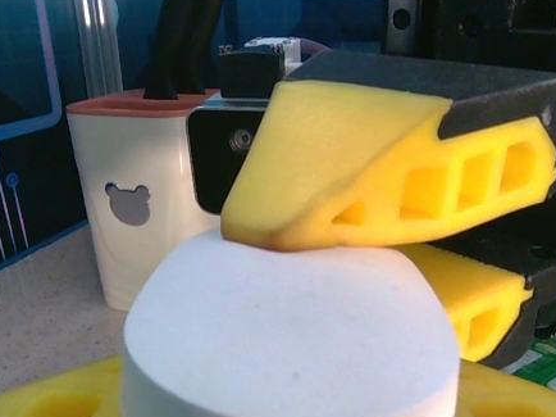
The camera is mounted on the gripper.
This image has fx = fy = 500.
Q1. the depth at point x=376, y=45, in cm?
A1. Around 59.3cm

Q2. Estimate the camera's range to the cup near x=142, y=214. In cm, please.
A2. Around 44.5cm

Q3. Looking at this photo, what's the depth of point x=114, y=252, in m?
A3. Around 0.475m

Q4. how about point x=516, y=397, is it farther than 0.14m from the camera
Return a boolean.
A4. False

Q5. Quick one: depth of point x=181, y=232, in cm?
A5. Around 44.8cm

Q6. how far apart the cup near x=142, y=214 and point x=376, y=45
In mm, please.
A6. Around 345mm

